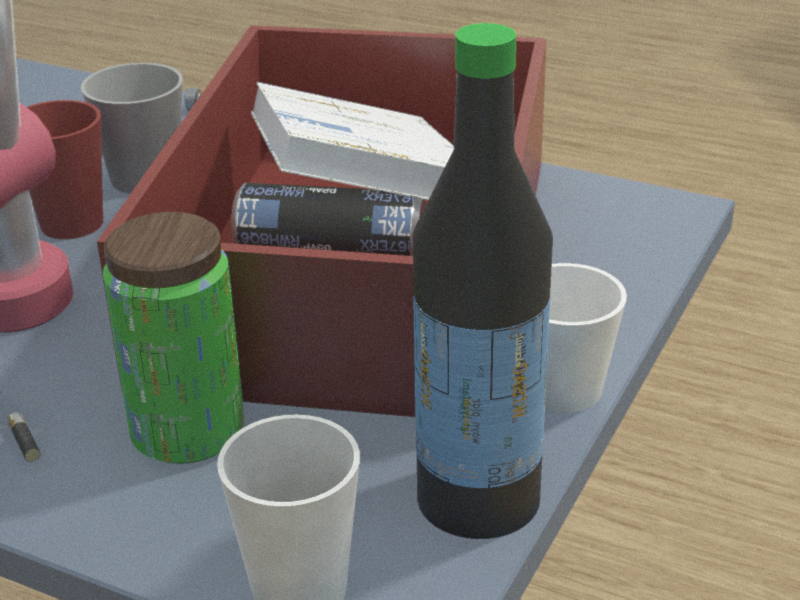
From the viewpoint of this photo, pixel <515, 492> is 77.5 cm away.
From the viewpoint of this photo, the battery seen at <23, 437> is 86.1 cm away.
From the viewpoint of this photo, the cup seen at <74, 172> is 106.0 cm away.
